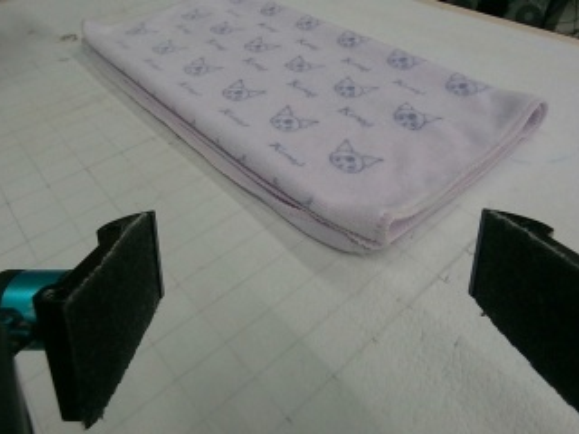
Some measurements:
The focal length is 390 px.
How far off is pixel 395,257 from whoever took this picture? Use a full sentence. -> Relative to the camera, pixel 395,257 sits at a depth of 19.2 centimeters.
Which one is closer up, pixel 174,185 or pixel 170,330? Use a full sentence. -> Of pixel 174,185 and pixel 170,330, the lower depth value goes to pixel 170,330.
How much further from the camera does pixel 163,132 appear to be than pixel 248,194? Use a full sentence. -> Relative to pixel 248,194, pixel 163,132 is further back by 4.3 centimeters.
